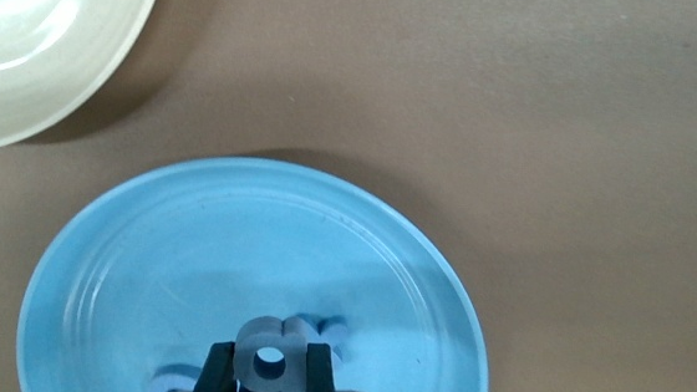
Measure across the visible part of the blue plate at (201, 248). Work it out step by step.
True size ≈ 17.5 cm
Edge pixels: (25, 295), (465, 294)
Size in pixels = √((465 − 25)² + (295 − 294)²) = 440 px
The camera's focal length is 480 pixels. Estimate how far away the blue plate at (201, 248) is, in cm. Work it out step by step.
Distance from the camera = focal length × true size / size in pixels = 480 × 17.5 / 440 = 19.1 cm
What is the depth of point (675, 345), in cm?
21.1
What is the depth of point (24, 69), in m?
0.195
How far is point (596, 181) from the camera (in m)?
0.195
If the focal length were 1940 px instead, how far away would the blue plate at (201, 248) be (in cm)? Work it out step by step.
Distance from the camera = focal length × true size / size in pixels = 1940 × 17.5 / 440 = 77.2 cm
